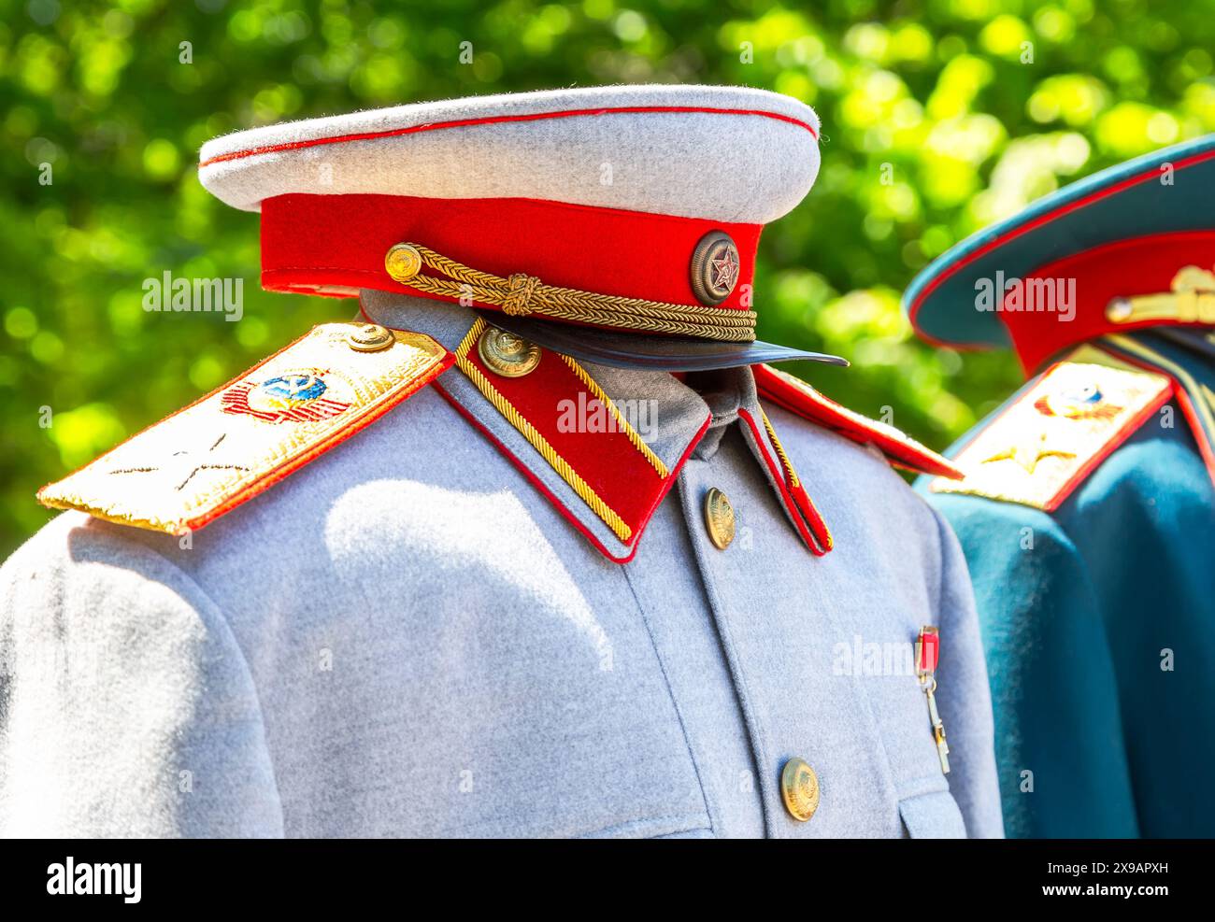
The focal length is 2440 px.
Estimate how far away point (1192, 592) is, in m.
1.429
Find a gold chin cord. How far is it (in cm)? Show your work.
Pixel: (563, 298)
Endpoints: (384, 265), (752, 334)
Apparent size = sqrt((752 - 384)^2 + (334 - 265)^2) = 374 px
Physical size ≈ 16.7 cm
Distance from the camera = focal length * physical size / apparent size = 2440 * 16.7 / 374 = 109.0 cm
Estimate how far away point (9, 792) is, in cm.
100.1
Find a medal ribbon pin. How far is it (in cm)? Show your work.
Pixel: (930, 687)
Endpoints: (923, 627), (944, 773)
Apparent size = sqrt((944 - 923)^2 + (773 - 627)^2) = 148 px
Physical size ≈ 7.2 cm
Distance from the camera = focal length * physical size / apparent size = 2440 * 7.2 / 148 = 118.7 cm
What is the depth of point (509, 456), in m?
1.078
